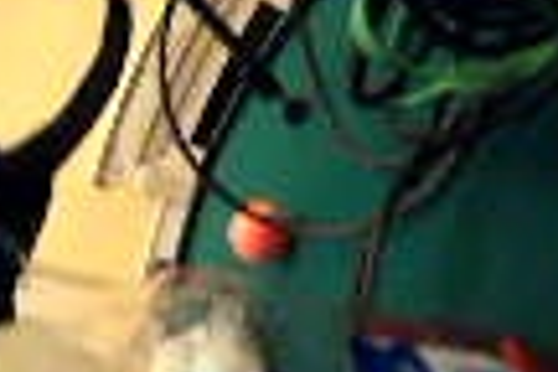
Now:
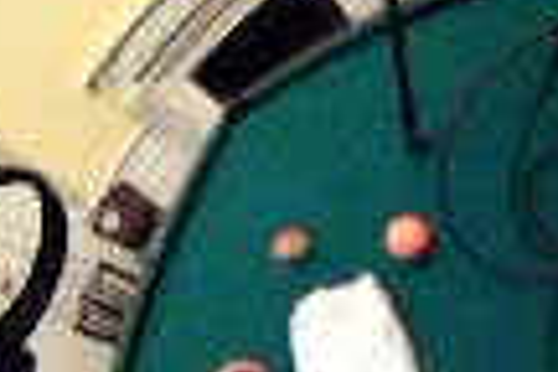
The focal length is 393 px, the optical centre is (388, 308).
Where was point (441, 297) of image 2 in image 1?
[306, 304]
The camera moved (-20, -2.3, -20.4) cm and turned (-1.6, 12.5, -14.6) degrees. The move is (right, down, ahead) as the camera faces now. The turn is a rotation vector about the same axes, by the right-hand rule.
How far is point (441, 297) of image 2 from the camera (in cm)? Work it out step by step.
In image 1: (306, 304)
Lens distortion: small
Without the rotation = (306, 304) rotated by (1.6, -12.5, 14.6) degrees = (217, 259)
Shift in x = 217 - 441 = -224 px
Pixels from centre = 217 - 388 = -171 px
Depth = (focal length * move right - pixels from centre * move ahead) / shift = (393 * (-20) - (-171) * (-20.4)) / (-224) = (-7860 - 3488.4) / (-224) = -11348.4 / (-224) = 50.7 cm
